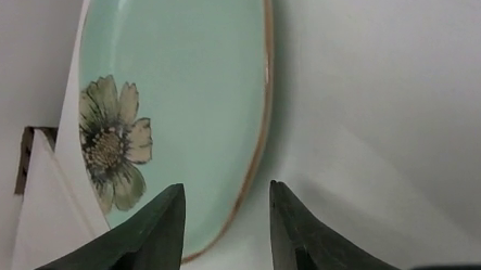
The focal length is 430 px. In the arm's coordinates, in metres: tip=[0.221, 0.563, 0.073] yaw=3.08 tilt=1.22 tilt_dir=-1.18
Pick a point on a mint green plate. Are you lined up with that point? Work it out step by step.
Mint green plate: at (178, 51)
Spot straight below the gripper: (311, 193)
Gap right in the picture ≈ -0.081 m
Gap up in the picture ≈ 0.080 m
Picture right, in the arm's axes = (cos(yaw), sin(yaw)) = (cos(3.08), sin(3.08)) = (-0.998, 0.062)
Picture up, in the arm's axes = (-sin(yaw), cos(yaw)) = (-0.062, -0.998)
Move = gap right * picture right + gap up * picture up = -0.081 * (-0.998, 0.062) + 0.080 * (-0.062, -0.998) = (0.076, -0.085) m
Goal = tip + move = (0.221, 0.563) + (0.076, -0.085) = (0.297, 0.478) m
Length of the move = sqrt(0.076^2 + (-0.085)^2) = 0.114 m
Lined up (within 0.02 m)? 0.114 >= 0.02, so no
